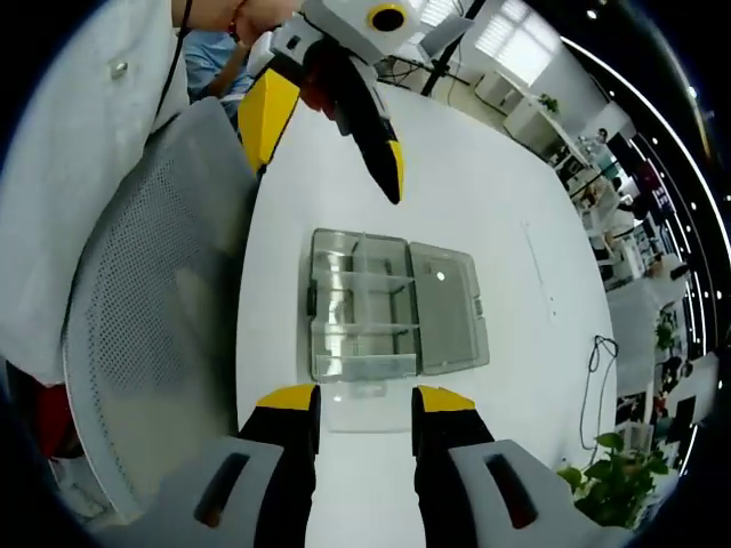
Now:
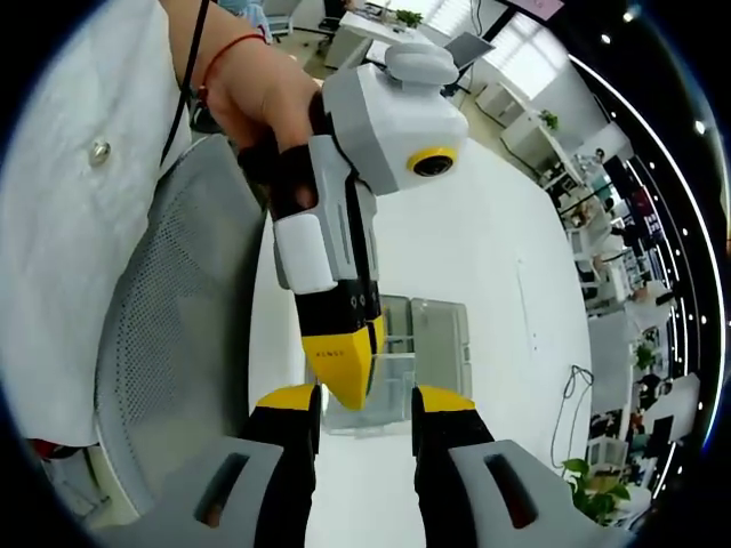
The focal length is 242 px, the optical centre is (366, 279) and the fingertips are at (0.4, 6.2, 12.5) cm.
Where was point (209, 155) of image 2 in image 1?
[205, 113]
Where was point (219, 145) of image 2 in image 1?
[214, 106]
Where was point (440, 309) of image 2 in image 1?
[444, 261]
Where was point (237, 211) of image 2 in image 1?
[230, 170]
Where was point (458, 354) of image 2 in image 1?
[469, 307]
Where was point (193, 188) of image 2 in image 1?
[189, 140]
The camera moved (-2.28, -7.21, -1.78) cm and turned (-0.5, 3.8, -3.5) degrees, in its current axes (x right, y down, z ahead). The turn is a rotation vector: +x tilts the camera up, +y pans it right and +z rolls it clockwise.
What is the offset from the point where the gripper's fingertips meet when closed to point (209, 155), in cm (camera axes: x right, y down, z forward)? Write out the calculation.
Match in image 1: (205, 113)
Lens distortion: too large to triangulate
Depth ≈ 18.0 cm
Right of the camera ≈ -15.5 cm
Down from the camera ≈ -12.3 cm
Offset = (right, down, depth) − fingertips = (-15.5, -12.3, 18.0) − (0.4, 6.2, 12.5) = (-15.9, -18.5, 5.5) cm
Between the fingers? no
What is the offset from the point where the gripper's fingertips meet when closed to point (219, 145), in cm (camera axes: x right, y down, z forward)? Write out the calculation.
Match in image 1: (214, 106)
Lens distortion: too large to triangulate
Depth ≈ 18.7 cm
Right of the camera ≈ -15.0 cm
Down from the camera ≈ -13.8 cm
Offset = (right, down, depth) − fingertips = (-15.0, -13.8, 18.7) − (0.4, 6.2, 12.5) = (-15.4, -20.0, 6.2) cm
Between the fingers? no
